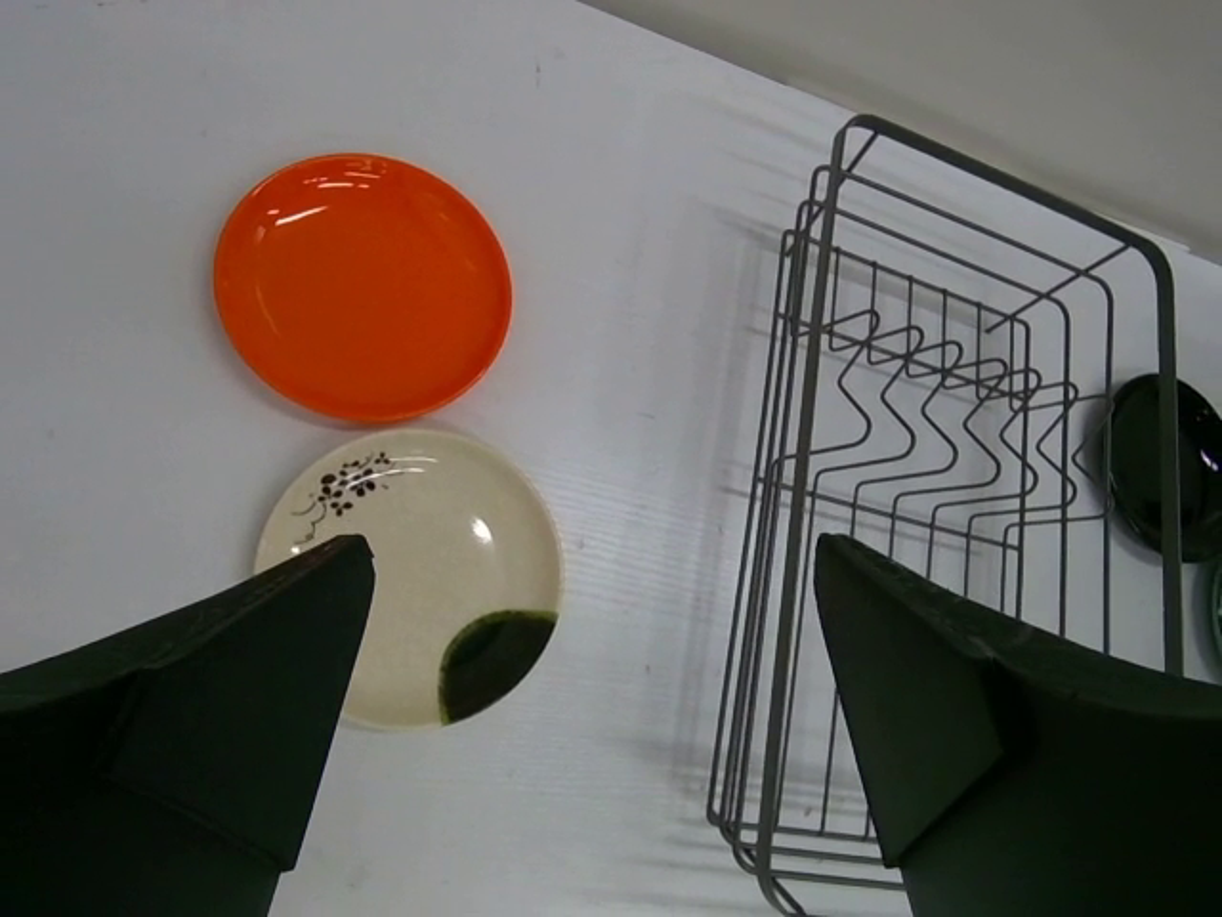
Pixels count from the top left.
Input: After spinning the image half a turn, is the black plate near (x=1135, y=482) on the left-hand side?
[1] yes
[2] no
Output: [1]
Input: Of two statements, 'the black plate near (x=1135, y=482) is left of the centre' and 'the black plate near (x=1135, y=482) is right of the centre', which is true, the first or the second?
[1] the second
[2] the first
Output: [1]
